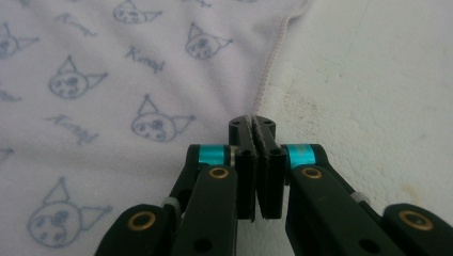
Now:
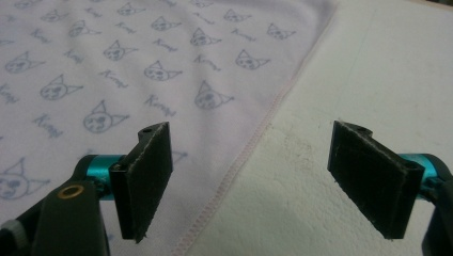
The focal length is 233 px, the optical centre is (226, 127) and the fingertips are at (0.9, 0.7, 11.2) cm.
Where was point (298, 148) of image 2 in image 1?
[301, 109]
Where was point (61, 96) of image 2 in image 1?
[11, 53]
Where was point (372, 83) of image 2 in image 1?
[392, 24]
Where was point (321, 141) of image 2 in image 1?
[328, 99]
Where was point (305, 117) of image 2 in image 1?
[310, 69]
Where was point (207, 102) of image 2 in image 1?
[202, 51]
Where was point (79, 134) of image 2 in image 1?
[46, 101]
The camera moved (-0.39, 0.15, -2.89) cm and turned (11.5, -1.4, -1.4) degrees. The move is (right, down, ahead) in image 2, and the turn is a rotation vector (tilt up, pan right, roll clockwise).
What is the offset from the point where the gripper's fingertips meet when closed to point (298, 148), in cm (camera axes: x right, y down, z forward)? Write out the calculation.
Same point in image 1: (301, 109)
Lens distortion: small
Corrected for the turn = (301, 109) rotated by (-11.5, 1.4, 1.4) degrees = (308, 158)
Shift in x = 308 − 298 = 10 px
Pixels from centre = 308 − 226 = 82 px
Depth = (focal length × move right − pixels from centre × move ahead) ÷ shift = (233 × (-0.39) − 82 × (-2.89)) ÷ 10 = (-90.87 − (-236.98)) ÷ 10 = 146.11 ÷ 10 = 14.6 cm
Right of the camera = (x − centre x) × depth ÷ focal length = (298 − 226) × 14.6 ÷ 233 = 4.5 cm
Down from the camera = (y − centre y) × depth ÷ focal length = (148 − 127) × 14.6 ÷ 233 = 1.3 cm
From the fingertips = (right, down, depth) − fingertips = (4.5, 1.3, 14.6) − (0.9, 0.7, 11.2) = (3.6, 0.6, 3.4) cm
Is that point where the fingertips would close? no
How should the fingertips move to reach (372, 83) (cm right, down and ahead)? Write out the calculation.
Same point in image 1: (392, 24)
Lens distortion: small
Corrected for the turn = (392, 24) rotated by (-11.5, 1.4, 1.4) degrees = (392, 79)
Shift in x = 392 − 372 = 20 px
Pixels from centre = 392 − 226 = 166 px
Depth = (focal length × move right − pixels from centre × move ahead) ÷ shift = (233 × (-0.39) − 166 × (-2.89)) ÷ 20 = (-90.87 − (-479.74)) ÷ 20 = 388.87 ÷ 20 = 19.4 cm
Right of the camera = (x − centre x) × depth ÷ focal length = (372 − 226) × 19.4 ÷ 233 = 12.2 cm
Down from the camera = (y − centre y) × depth ÷ focal length = (83 − 127) × 19.4 ÷ 233 = -3.7 cm
From the fingertips = (right, down, depth) − fingertips = (12.2, -3.7, 19.4) − (0.9, 0.7, 11.2) = (11.3, -4.4, 8.2) cm
Is that point where the fingertips would close? no
